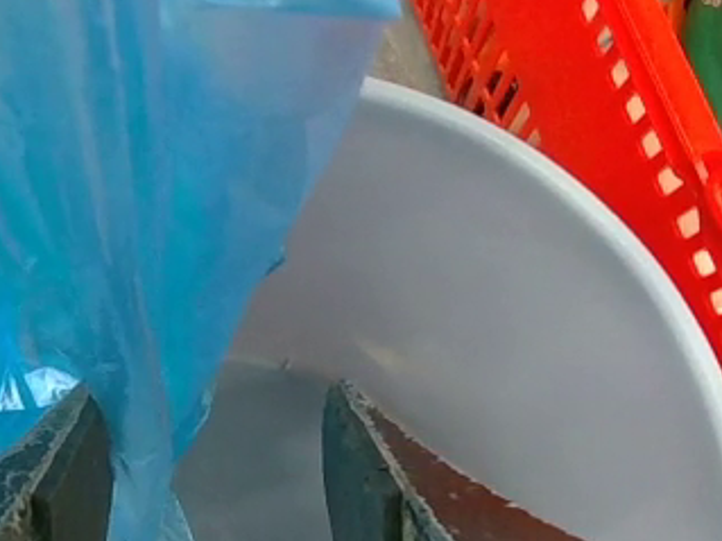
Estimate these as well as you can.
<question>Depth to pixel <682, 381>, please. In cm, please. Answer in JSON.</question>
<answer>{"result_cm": 25.4}</answer>
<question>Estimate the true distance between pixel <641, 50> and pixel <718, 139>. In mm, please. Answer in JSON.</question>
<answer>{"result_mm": 40}</answer>
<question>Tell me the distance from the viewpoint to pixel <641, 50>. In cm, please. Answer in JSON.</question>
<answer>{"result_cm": 32.2}</answer>
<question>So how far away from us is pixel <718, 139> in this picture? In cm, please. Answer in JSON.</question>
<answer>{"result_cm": 31.1}</answer>
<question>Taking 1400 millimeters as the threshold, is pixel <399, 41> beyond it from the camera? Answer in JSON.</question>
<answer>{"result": false}</answer>
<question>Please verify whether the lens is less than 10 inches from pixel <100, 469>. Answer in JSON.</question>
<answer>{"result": true}</answer>
